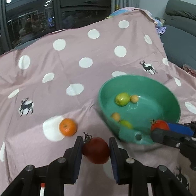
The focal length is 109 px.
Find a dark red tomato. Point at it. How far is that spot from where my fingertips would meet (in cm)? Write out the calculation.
Where the fingertips would meet: at (97, 141), depth ≈ 13.1 cm
Dark red tomato: at (96, 150), depth ≈ 10.2 cm
Ahead = object depth − fingertip depth = 10.2 − 13.1 = -2.9 cm
Right of the fingertips ≈ -0.1 cm
Down from the fingertips ≈ 0.2 cm
Total distance = √(ahead² + right² + down²) = √((-2.9)² + (-0.1)² + 0.2²) = 2.9 cm
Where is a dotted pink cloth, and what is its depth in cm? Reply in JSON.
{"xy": [29, 95], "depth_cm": 39.2}
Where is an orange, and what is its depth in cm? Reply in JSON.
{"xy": [68, 127], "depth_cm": 24.7}
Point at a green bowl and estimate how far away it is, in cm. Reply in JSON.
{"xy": [139, 138], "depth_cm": 17.5}
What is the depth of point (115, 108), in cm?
31.7
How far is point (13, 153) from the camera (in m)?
0.211
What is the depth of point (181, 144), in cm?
8.9
